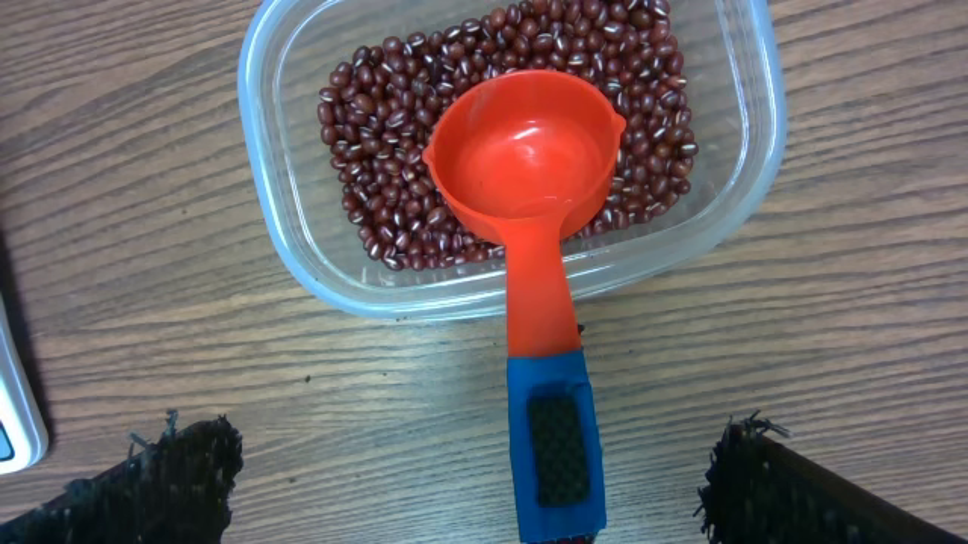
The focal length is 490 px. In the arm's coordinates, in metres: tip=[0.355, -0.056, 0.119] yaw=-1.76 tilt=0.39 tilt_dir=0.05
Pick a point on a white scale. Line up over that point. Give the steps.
White scale: pixel (27, 440)
Where the gripper would land: (494, 388)
Offset right in the picture ~ -0.234 m
Offset up in the picture ~ -0.059 m
Picture right, in the arm's axes = (cos(yaw), sin(yaw)) = (cos(-1.76), sin(-1.76)) = (-0.188, -0.982)
Picture up, in the arm's axes = (-sin(yaw), cos(yaw)) = (0.982, -0.188)
Move = offset right * picture right + offset up * picture up = -0.234 * (-0.188, -0.982) + (-0.059) * (0.982, -0.188) = (-0.014, 0.241) m
New position = tip + move = (0.355, -0.056) + (-0.014, 0.241) = (0.341, 0.185) m
Distance to move = sqrt((-0.014)**2 + 0.241**2) = 0.241 m
Lined up to begin with (within 0.02 m)? 0.241 >= 0.02, so no
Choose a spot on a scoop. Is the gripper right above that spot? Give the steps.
Scoop: pixel (522, 150)
Where the gripper would land: (494, 388)
Offset right in the picture ~ 0.006 m
Offset up in the picture ~ 0.074 m
Picture right, in the arm's axes = (cos(yaw), sin(yaw)) = (cos(-1.76), sin(-1.76)) = (-0.188, -0.982)
Picture up, in the arm's axes = (-sin(yaw), cos(yaw)) = (0.982, -0.188)
Move = offset right * picture right + offset up * picture up = 0.006 * (-0.188, -0.982) + 0.074 * (0.982, -0.188) = (0.072, -0.020) m
New position = tip + move = (0.355, -0.056) + (0.072, -0.020) = (0.427, -0.076) m
Distance to move = sqrt(0.072**2 + (-0.020)**2) = 0.075 m
Lined up (within 0.02 m)? 0.075 >= 0.02, so no
